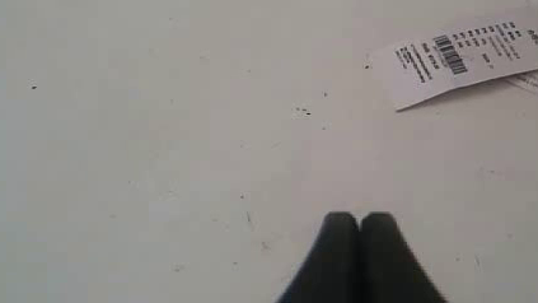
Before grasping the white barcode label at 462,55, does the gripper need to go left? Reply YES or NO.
NO
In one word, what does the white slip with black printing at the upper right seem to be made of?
Paper
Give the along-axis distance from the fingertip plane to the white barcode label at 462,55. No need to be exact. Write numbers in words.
Twenty-four centimetres
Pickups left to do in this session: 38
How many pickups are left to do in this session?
38 pickups
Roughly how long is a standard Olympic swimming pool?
50 metres
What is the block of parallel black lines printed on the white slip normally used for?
It is scanned by a machine to identify or track an item.
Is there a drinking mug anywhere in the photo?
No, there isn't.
